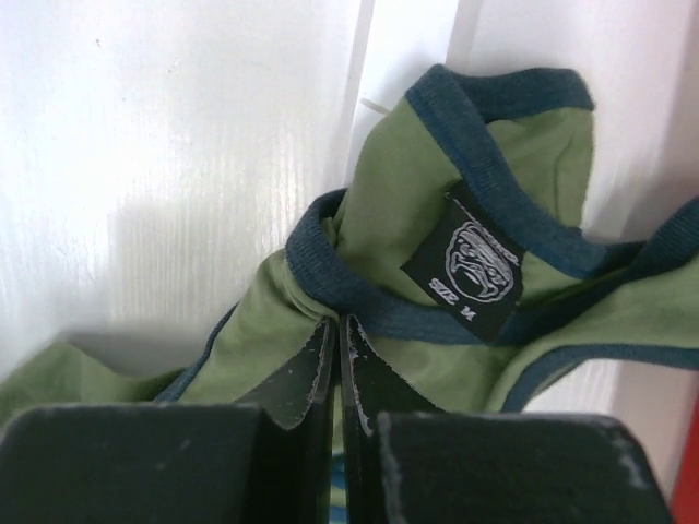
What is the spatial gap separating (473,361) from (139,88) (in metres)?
0.179

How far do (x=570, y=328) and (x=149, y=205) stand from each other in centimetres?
18.1

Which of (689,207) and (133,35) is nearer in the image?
(689,207)

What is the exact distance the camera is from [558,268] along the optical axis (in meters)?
0.160

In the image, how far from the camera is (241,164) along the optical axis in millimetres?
180

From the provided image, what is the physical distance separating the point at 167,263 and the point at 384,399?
0.146 m

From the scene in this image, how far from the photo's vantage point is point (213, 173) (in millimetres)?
182

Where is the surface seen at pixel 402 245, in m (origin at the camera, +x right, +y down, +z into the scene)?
(0.018, -0.007, 0.148)

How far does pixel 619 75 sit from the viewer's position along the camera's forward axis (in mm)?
165

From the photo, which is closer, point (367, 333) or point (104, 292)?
point (367, 333)

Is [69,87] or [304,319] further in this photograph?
[69,87]

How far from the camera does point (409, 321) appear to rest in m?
0.151

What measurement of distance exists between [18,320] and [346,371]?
7.58 inches

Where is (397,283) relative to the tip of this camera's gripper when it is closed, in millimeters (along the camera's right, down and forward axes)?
(20, -14, 1)

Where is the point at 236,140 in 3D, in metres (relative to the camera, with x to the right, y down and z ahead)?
(-0.047, -0.052, 0.178)

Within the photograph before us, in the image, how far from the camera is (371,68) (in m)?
0.154

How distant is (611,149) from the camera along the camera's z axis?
6.77 inches

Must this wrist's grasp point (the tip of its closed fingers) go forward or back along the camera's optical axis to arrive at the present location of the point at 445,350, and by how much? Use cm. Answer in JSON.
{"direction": "forward", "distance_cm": 2.2}

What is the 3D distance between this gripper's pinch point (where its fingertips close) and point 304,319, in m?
0.012

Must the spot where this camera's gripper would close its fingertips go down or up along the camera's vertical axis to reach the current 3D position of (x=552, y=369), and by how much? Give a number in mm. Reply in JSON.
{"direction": "down", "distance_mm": 22}

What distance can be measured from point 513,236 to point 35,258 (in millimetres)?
208

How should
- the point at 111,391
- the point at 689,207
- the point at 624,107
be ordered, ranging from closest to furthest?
1. the point at 689,207
2. the point at 624,107
3. the point at 111,391

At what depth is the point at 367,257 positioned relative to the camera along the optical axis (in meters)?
0.149

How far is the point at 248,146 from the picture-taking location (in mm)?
178

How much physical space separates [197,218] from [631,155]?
18.4 cm

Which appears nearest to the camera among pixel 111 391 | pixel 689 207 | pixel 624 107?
pixel 689 207

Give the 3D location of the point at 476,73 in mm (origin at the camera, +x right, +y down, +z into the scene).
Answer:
(50, -76, 167)
